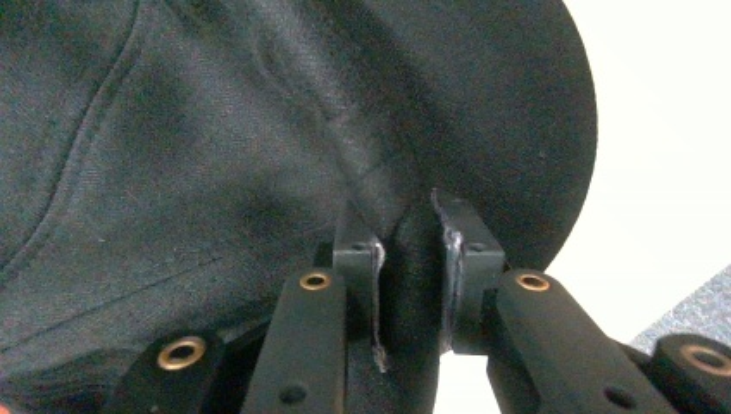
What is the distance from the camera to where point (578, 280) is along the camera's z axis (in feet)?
0.999

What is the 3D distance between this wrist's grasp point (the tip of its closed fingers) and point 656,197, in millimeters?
279

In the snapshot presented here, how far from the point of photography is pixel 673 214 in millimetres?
285

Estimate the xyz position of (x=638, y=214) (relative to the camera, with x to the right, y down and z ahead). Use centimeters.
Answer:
(21.5, 0.6, 29.1)

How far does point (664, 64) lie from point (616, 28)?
45 mm

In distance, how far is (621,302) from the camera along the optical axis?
0.299 metres

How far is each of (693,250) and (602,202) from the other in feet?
0.245

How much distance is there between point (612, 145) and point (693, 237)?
0.300 ft

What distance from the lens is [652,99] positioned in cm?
28.4

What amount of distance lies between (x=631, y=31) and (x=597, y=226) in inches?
6.01

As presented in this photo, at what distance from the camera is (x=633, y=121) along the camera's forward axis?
28.9cm

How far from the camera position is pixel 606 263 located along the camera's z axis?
29.9cm

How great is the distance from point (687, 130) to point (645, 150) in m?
0.029

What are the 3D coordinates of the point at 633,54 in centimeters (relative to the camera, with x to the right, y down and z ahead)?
(20.7, -11.7, 28.6)

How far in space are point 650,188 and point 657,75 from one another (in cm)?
8.7

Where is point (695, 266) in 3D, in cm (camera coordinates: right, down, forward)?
(25.6, 4.6, 28.8)

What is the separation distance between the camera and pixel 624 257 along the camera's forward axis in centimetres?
29.6

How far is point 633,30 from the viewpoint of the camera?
0.286 m

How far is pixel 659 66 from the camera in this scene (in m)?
0.282
